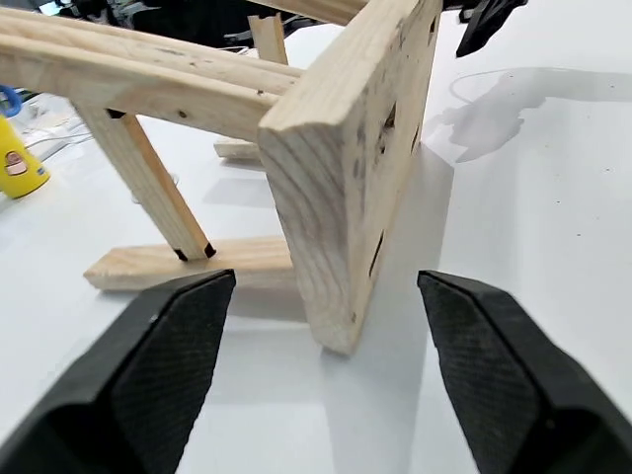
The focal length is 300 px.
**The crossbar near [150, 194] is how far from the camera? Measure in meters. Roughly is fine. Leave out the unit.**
0.16

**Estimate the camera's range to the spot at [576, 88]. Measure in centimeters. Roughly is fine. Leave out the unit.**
31

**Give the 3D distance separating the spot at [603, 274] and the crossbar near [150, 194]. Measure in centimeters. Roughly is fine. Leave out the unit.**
26

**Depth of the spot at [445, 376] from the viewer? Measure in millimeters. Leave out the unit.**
84

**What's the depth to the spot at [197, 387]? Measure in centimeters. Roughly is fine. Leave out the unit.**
8

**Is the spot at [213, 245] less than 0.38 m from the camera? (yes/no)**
Yes

